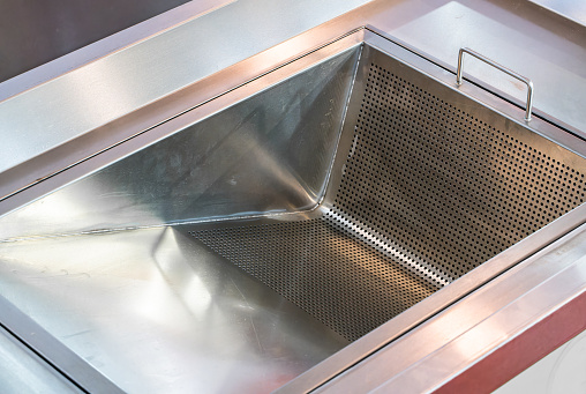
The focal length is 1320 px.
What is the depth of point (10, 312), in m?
1.445
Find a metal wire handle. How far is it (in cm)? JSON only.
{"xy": [501, 68], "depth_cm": 167.2}
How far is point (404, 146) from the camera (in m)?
1.833
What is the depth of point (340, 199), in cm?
190.2
